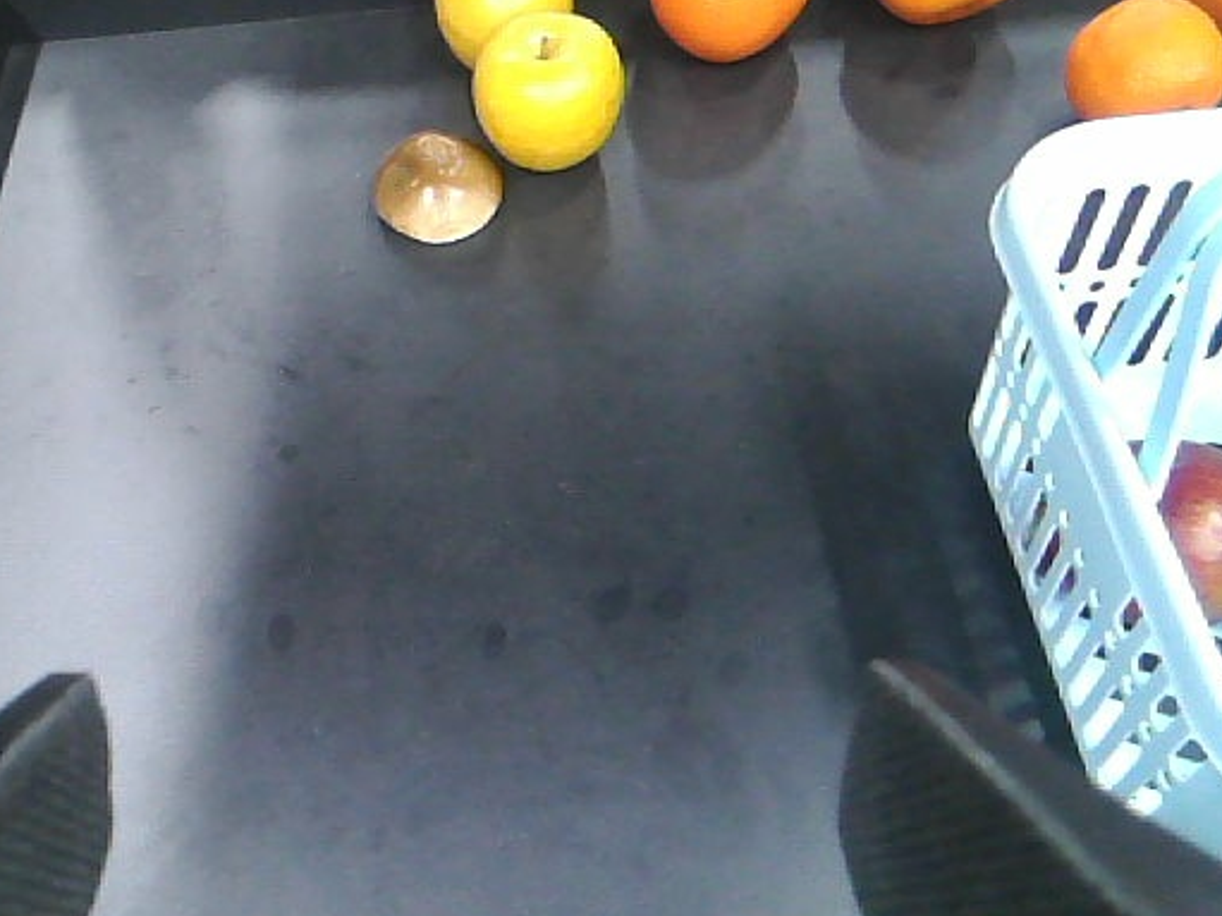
If you stood opposite the camera facing the lens, which side is the basket near (x=1134, y=240) on, left or right? -> left
Turning the photo upside down by spinning it 180 degrees, on which side would the basket near (x=1134, y=240) appear, left or right? -> left
